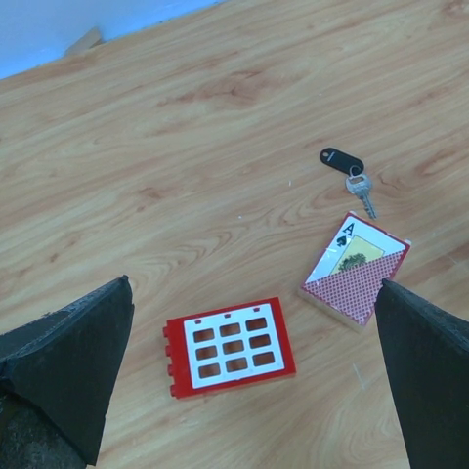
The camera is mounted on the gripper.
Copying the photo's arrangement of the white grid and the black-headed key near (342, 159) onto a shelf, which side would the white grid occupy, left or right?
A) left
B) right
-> A
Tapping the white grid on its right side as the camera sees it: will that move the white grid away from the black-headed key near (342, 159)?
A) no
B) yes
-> B
